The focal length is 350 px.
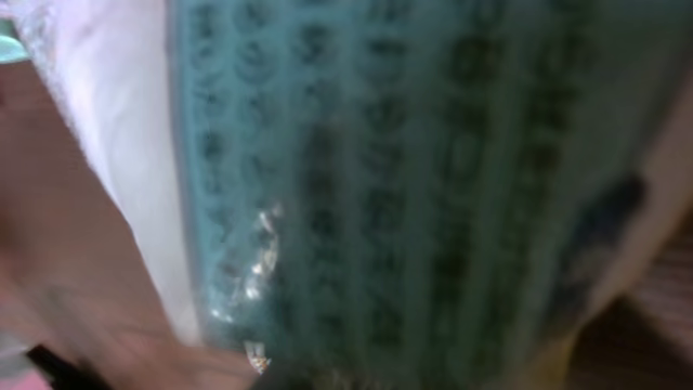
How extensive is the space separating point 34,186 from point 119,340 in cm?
14.9

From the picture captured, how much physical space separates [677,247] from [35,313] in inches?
23.39

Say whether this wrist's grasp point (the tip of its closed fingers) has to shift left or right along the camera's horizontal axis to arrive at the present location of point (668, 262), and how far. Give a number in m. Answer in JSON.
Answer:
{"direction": "right", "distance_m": 0.067}

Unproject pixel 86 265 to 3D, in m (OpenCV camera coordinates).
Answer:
(-0.188, 0.053, 0.254)

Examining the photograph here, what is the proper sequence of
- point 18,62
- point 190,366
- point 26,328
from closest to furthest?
point 18,62, point 190,366, point 26,328

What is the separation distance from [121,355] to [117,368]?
49 mm

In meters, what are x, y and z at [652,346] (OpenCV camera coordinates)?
(0.071, 0.035, 0.080)

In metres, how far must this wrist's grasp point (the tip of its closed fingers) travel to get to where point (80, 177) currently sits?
0.178

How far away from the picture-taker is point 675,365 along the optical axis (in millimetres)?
79

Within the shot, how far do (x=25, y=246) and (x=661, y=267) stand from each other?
42.6cm

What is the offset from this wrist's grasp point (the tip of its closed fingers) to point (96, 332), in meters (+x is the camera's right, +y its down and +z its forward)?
(-0.232, 0.096, 0.232)

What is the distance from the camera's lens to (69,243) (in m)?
0.249

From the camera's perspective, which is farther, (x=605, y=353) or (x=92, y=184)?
(x=92, y=184)

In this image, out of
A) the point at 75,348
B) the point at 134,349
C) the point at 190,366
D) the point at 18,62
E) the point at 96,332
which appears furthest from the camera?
the point at 75,348

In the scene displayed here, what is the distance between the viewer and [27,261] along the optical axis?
33.2cm

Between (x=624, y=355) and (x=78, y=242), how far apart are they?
0.294 meters

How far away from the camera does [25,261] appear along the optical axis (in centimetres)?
33.7

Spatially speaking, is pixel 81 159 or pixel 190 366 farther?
pixel 190 366

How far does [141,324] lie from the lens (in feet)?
0.831

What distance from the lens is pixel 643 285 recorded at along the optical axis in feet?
0.247

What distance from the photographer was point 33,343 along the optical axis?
550mm

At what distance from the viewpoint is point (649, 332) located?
3.11 inches

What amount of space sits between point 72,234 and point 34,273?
164 millimetres

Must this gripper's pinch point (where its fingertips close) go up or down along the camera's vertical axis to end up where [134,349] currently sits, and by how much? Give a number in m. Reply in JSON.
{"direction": "down", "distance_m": 0.095}

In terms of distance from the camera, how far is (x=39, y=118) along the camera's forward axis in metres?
0.183

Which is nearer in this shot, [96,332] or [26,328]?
[96,332]

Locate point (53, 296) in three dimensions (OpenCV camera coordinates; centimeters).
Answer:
(-28.7, 10.2, 34.4)
